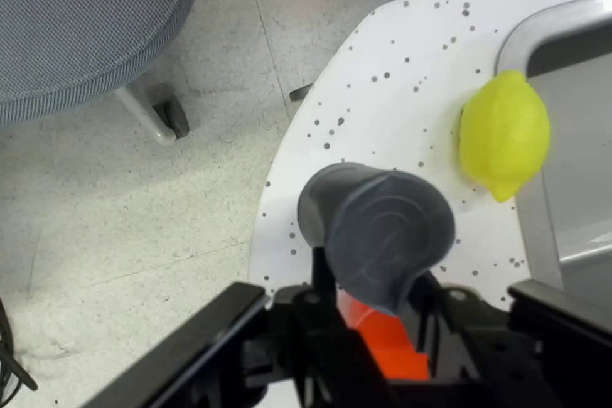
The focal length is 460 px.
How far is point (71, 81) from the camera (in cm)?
34.7
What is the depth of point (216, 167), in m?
0.788
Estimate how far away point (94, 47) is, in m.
0.340
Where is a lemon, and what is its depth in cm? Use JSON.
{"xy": [506, 120], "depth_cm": 20.0}
